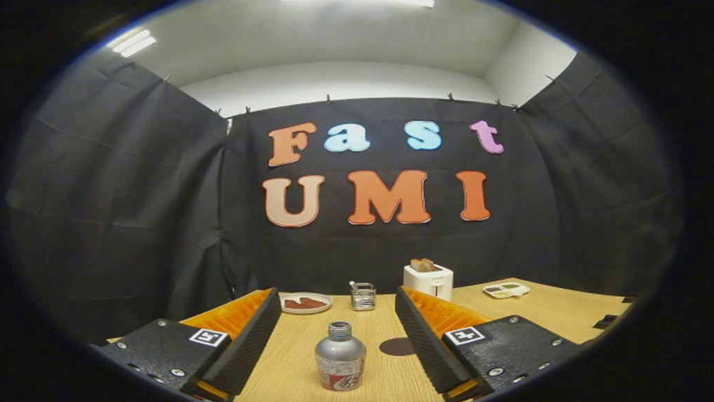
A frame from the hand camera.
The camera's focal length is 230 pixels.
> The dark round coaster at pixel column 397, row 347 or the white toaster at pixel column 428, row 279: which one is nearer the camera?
the dark round coaster
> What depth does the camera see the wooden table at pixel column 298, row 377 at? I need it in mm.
about 275 millimeters
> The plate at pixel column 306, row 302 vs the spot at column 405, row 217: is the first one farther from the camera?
no
